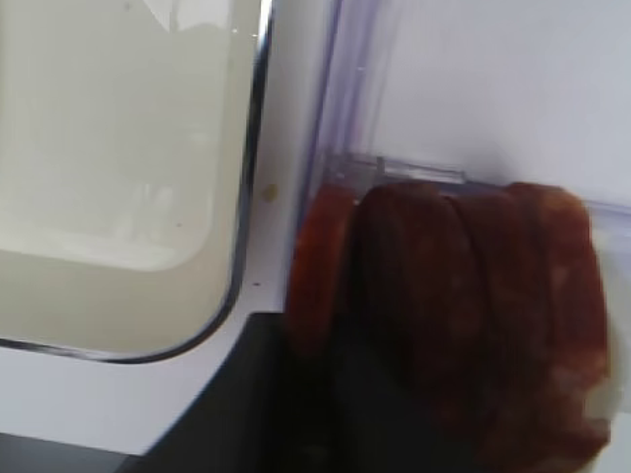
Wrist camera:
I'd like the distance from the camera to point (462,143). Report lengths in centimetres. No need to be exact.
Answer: Approximately 16 centimetres.
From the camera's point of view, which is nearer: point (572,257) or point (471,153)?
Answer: Point (572,257) is closer to the camera.
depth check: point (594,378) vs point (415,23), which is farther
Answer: Point (415,23) is deeper.
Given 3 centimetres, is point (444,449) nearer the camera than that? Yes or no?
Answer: No.
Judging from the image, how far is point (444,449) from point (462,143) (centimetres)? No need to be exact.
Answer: Approximately 9 centimetres.
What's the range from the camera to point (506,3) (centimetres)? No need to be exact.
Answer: About 14 centimetres from the camera.
